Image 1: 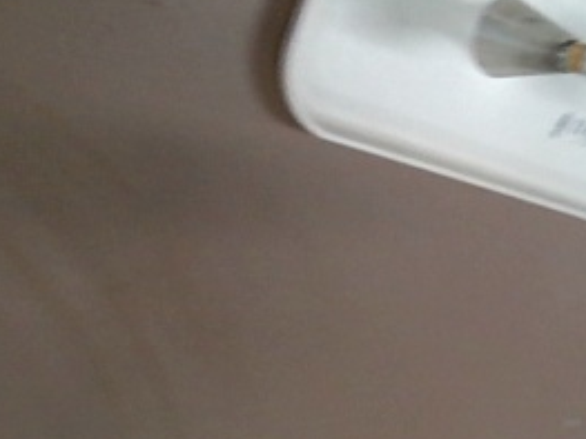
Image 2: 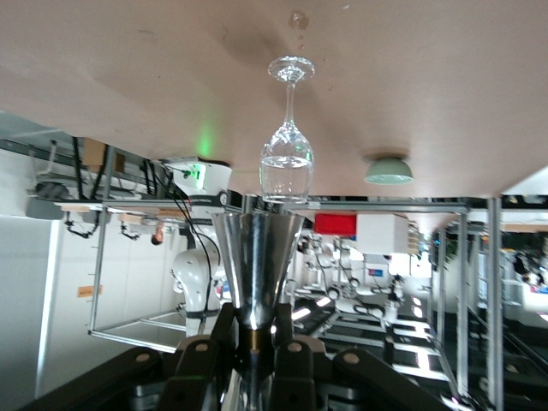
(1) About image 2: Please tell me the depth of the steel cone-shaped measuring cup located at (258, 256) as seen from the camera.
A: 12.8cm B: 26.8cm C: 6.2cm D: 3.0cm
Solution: A
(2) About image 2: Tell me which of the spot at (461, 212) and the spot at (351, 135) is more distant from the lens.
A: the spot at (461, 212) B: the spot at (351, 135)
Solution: A
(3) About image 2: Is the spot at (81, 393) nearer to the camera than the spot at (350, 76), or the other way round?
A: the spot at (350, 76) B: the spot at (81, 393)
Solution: B
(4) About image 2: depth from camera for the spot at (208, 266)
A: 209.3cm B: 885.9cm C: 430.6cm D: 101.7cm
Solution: D
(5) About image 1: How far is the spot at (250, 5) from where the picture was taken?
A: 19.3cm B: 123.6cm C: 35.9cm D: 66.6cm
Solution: C
